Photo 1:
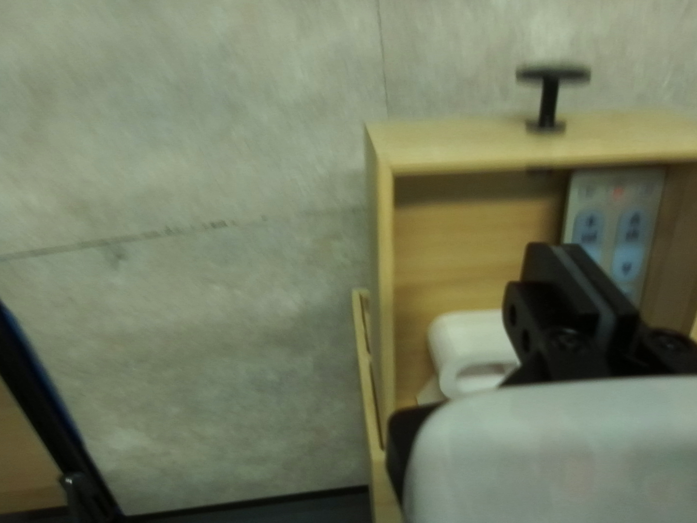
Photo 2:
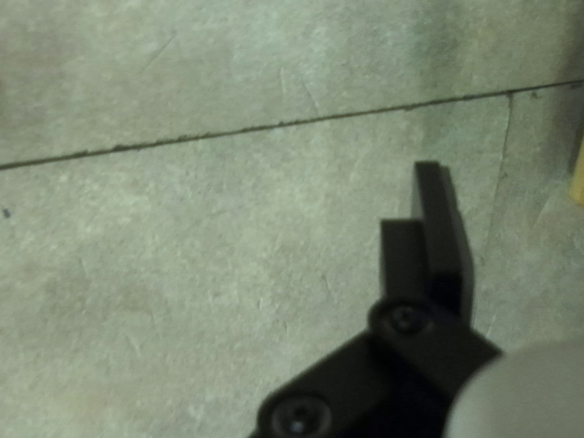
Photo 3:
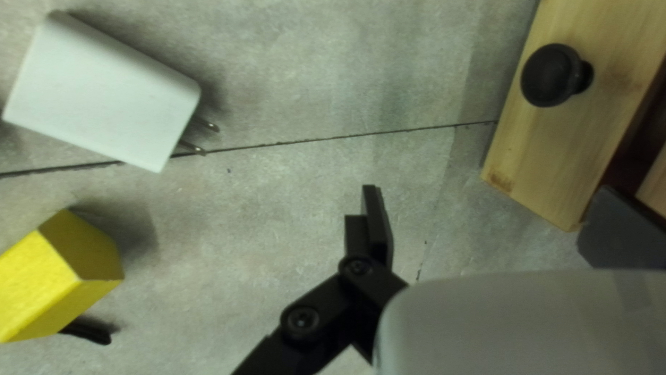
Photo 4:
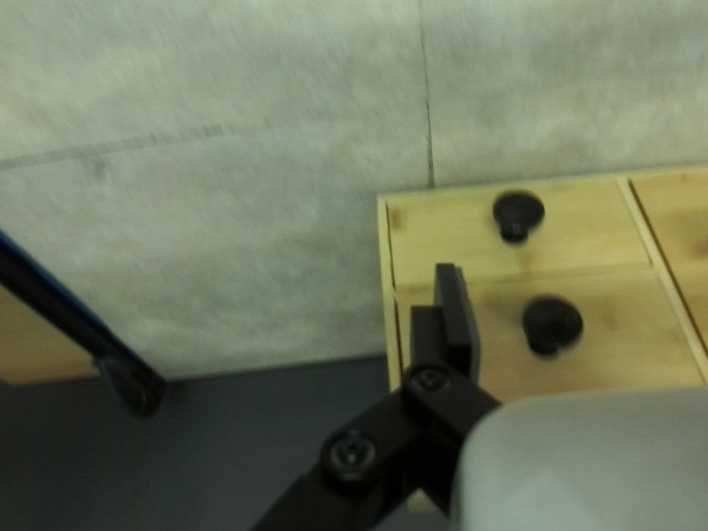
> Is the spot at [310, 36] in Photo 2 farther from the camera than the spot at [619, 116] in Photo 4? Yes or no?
No
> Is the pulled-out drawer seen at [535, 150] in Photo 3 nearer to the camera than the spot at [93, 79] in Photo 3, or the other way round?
The spot at [93, 79] in Photo 3
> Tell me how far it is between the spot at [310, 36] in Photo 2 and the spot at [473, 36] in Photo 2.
5.2 centimetres
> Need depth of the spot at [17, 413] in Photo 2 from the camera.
20.2 centimetres
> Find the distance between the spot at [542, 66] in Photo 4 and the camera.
28.4 centimetres
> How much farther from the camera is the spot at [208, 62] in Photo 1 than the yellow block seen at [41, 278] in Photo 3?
17.2 centimetres
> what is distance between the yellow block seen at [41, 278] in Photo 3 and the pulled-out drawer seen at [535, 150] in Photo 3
25.0 centimetres
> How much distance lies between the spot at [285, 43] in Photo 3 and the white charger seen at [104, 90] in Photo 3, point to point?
7.9 centimetres
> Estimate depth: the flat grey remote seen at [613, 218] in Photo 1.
26.4 centimetres
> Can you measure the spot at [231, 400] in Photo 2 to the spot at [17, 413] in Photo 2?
6.2 centimetres
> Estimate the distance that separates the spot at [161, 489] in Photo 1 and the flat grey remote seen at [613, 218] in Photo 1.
47.7 centimetres
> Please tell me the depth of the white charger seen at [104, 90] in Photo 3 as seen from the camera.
13.0 centimetres
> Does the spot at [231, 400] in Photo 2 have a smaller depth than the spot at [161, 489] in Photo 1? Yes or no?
Yes
